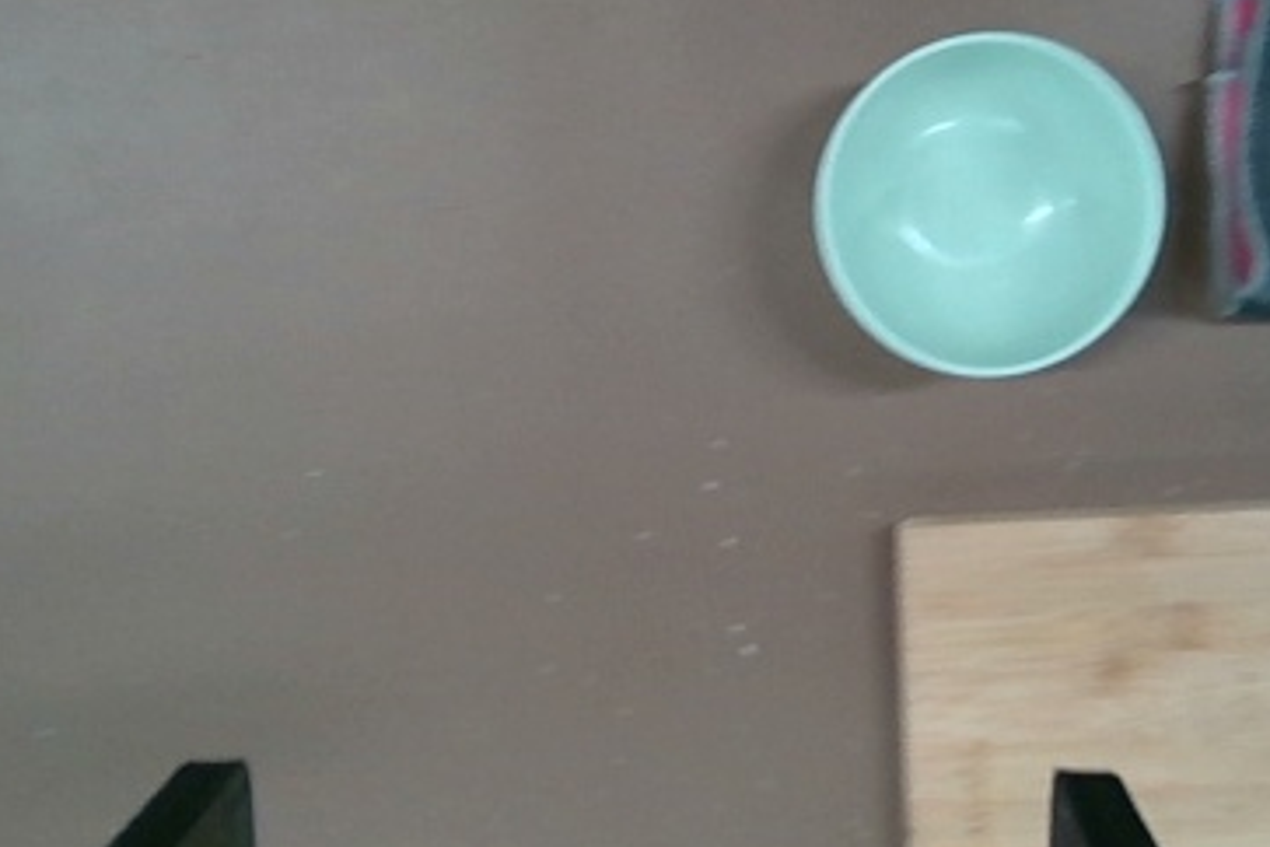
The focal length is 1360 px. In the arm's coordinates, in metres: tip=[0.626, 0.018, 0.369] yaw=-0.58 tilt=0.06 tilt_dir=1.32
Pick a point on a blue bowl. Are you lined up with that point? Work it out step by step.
Blue bowl: pixel (991, 183)
Where the gripper would land: (737, 408)
Gap right in the picture ≈ 0.097 m
Gap up in the picture ≈ 0.086 m
Picture right, in the arm's axes = (cos(yaw), sin(yaw)) = (cos(-0.58), sin(-0.58)) = (0.836, -0.548)
Picture up, in the arm's axes = (-sin(yaw), cos(yaw)) = (0.548, 0.836)
Move = gap right × picture right + gap up × picture up = 0.097 × (0.836, -0.548) + 0.086 × (0.548, 0.836) = (0.128, 0.019) m
Target = tip + move = (0.626, 0.018) + (0.128, 0.019) = (0.754, 0.037) m
Distance to move = √(0.128² + 0.019²) = 0.129 m
Lined up (within 0.02 m)? 0.129 ≥ 0.02, so no
